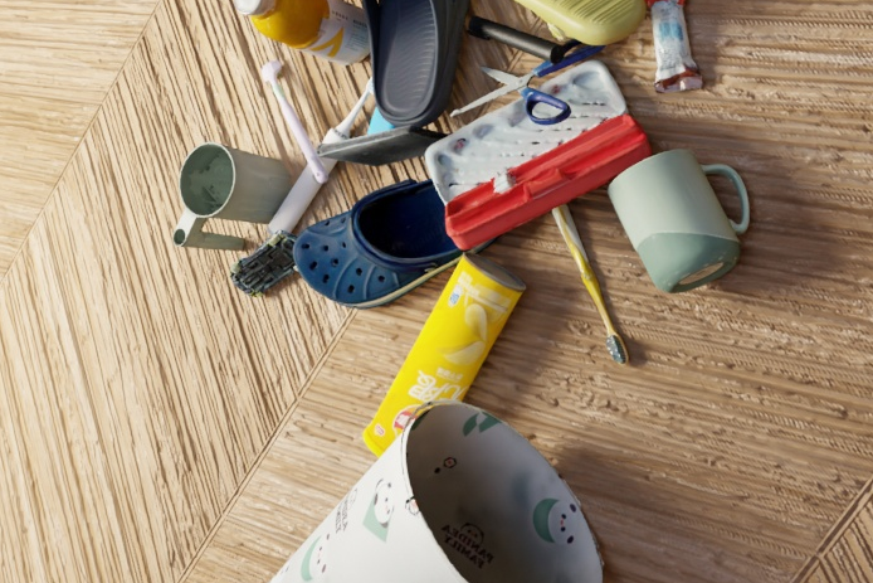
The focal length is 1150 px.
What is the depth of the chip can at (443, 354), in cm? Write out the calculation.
Edges: (490, 260), (380, 455)
Physical span parallel to the image plane: about 21.9 cm
Apparent span = sqrt((490 - 380)^2 + (455 - 260)^2) = 224 px
Depth = focal length * physical span / apparent span = 1150 * 21.9 / 224 = 112.4 cm
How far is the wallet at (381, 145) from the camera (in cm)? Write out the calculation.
Edges: (321, 157), (443, 134)
Physical span parallel to the image plane: about 12.9 cm
Apparent span = sqrt((443 - 321)^2 + (157 - 134)^2) = 124 px
Depth = focal length * physical span / apparent span = 1150 * 12.9 / 124 = 119.6 cm
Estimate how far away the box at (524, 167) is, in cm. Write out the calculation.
Edges: (444, 224), (634, 118)
Physical span parallel to the image plane: about 20.5 cm
Apparent span = sqrt((634 - 444)^2 + (224 - 118)^2) = 218 px
Depth = focal length * physical span / apparent span = 1150 * 20.5 / 218 = 108.1 cm
